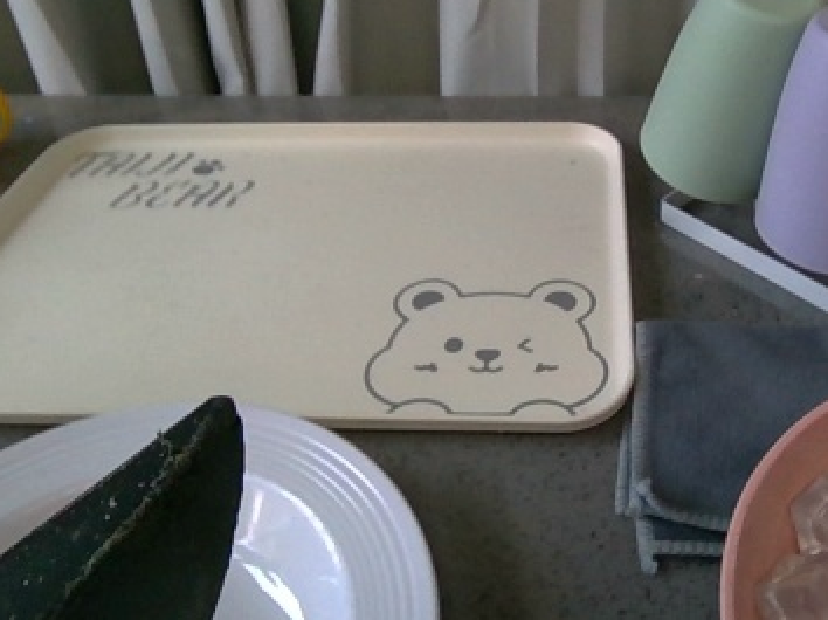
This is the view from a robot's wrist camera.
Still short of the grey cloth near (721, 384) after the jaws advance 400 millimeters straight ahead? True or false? False.
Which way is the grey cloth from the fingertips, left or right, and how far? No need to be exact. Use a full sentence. The lateral offset of the grey cloth from the gripper fingertips is 66 millimeters to the right.
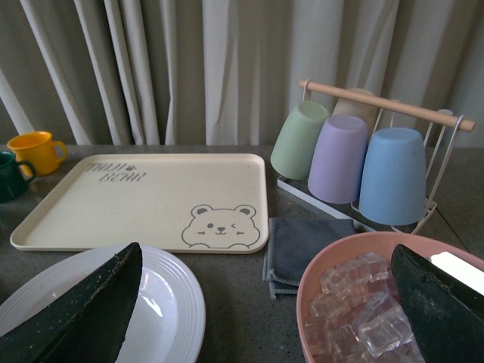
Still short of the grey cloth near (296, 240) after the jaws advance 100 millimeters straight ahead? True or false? True.
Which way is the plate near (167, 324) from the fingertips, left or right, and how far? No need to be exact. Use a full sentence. The lateral offset of the plate near (167, 324) from the gripper fingertips is 88 millimeters to the left.
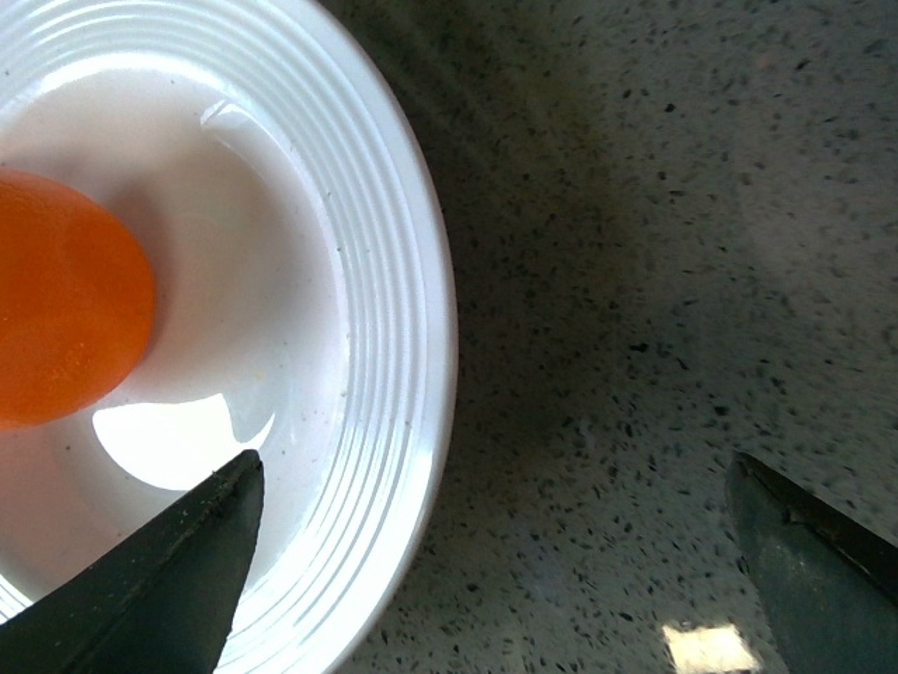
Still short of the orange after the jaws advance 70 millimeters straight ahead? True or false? False.
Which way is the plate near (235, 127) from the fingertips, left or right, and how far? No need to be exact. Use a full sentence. The lateral offset of the plate from the gripper fingertips is 68 millimeters to the left.
